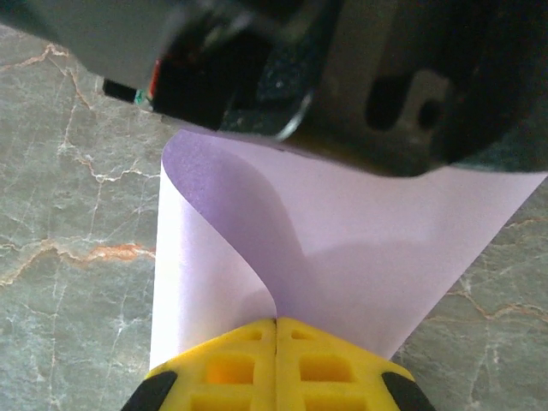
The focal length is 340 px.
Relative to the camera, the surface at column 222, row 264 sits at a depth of 9.7 centimeters.
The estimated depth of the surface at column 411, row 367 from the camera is 9.4 centimeters.
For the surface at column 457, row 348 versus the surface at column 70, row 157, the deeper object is the surface at column 70, row 157.
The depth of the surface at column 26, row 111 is 14.9 centimeters.
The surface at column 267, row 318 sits 8.7 centimeters from the camera.
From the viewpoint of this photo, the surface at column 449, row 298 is 9.7 centimeters away.
